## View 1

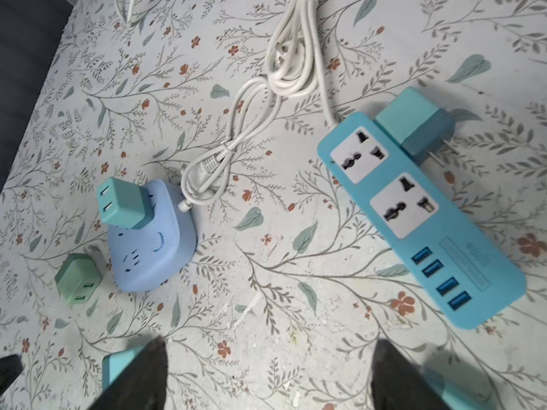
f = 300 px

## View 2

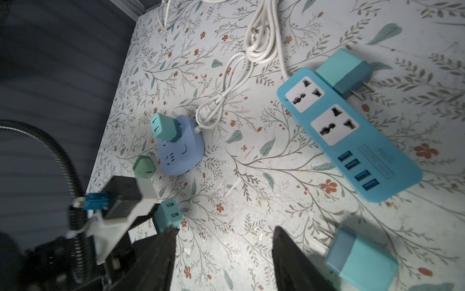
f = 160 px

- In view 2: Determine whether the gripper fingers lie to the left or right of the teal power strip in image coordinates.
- Left.
